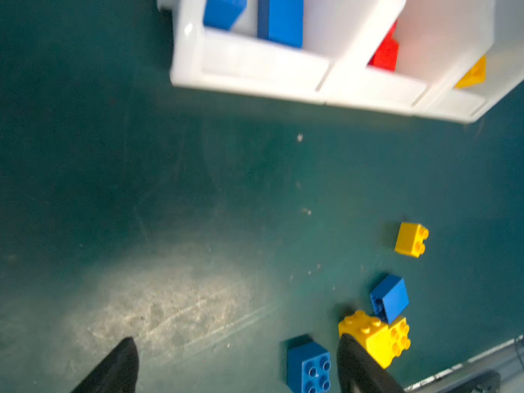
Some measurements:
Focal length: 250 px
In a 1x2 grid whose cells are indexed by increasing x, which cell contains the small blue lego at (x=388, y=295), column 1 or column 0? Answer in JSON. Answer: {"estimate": "column 1"}
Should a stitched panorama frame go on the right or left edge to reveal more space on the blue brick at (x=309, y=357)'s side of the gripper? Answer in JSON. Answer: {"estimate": "right"}
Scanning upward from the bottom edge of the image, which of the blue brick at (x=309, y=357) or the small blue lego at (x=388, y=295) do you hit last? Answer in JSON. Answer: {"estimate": "the small blue lego"}
